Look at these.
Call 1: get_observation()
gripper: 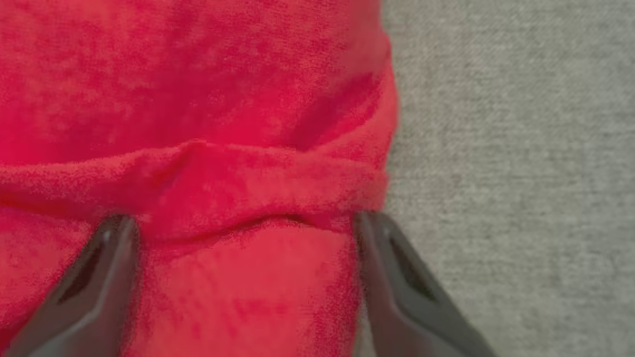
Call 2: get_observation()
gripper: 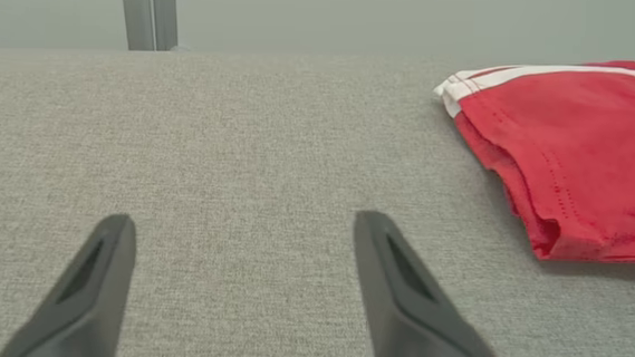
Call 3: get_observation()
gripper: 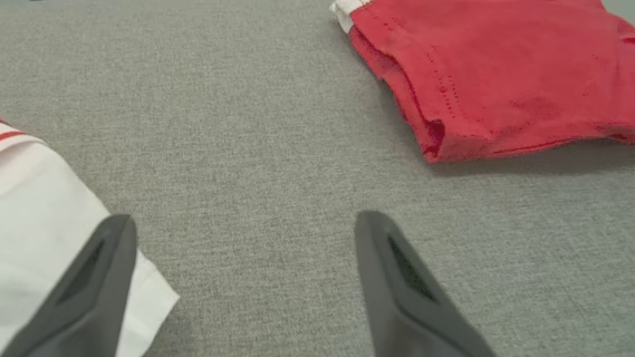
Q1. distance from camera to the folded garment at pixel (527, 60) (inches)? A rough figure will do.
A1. Its depth is about 11 inches.

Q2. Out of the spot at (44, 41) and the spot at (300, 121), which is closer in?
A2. The closer one is the spot at (300, 121).

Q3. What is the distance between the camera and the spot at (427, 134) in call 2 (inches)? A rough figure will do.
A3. It's roughly 14 inches from the lens.

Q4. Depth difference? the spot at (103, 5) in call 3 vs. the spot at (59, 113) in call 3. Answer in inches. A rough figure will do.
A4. It's 5 inches deeper.

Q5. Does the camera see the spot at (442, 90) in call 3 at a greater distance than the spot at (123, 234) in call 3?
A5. Yes

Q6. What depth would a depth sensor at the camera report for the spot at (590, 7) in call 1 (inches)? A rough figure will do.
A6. It's 5 inches away.

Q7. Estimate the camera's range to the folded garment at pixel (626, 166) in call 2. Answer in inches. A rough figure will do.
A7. About 11 inches from the camera.

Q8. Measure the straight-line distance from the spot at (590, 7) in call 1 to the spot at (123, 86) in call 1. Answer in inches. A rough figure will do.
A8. Around 4 inches, point to point.

